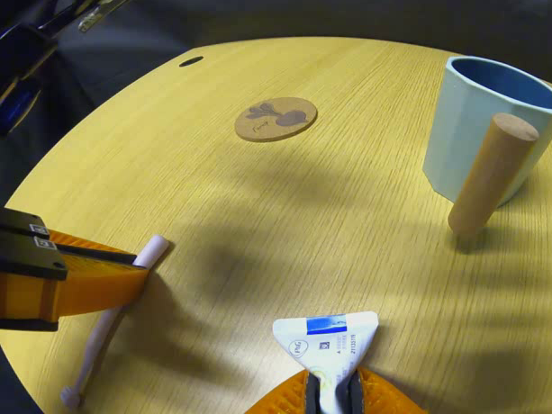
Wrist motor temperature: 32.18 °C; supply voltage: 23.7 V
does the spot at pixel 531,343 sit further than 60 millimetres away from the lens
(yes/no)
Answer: Yes
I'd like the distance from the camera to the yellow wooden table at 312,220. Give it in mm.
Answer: Around 195 millimetres
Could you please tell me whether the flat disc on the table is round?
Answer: Yes, it is.
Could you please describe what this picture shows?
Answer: A gripper with orange parts is over a light wooden table that holds a pale blue cup, a wooden cylinder, a round coaster and a thin pale stick.
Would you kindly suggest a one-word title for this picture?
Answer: Tabletop
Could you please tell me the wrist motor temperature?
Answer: The wrist motor temperature is 32.18 °C.
